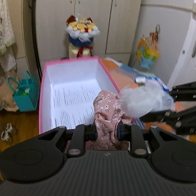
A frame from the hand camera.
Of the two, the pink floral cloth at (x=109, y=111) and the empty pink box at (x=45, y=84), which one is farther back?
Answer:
empty pink box
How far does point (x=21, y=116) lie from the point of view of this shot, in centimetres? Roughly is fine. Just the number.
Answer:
107
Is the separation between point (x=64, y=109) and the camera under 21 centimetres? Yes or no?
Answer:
no
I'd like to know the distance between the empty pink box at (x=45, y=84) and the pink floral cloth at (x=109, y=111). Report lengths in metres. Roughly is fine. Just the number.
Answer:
0.27
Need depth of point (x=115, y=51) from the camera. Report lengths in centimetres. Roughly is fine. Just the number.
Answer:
121
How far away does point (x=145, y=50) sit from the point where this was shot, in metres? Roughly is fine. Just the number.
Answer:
0.87
